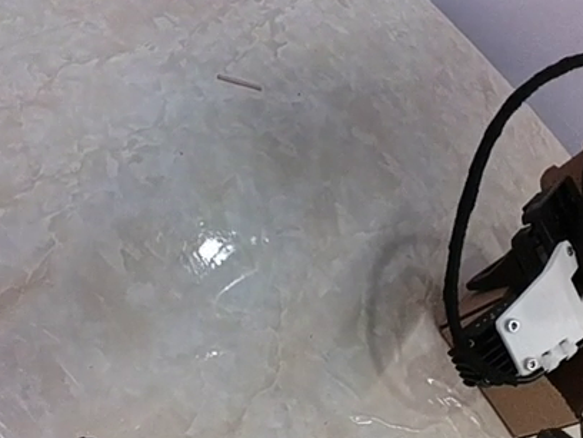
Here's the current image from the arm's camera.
the spot at pixel (120,26) compared to the spot at pixel (552,258), nearer ... spot at pixel (552,258)
line length the spot at pixel (190,113) to the spot at pixel (320,95) (cm) ... 12.2
depth of the spot at pixel (190,113) (cm) ... 33.7
the spot at pixel (345,264) → the spot at pixel (286,189) length (cm) ... 6.4
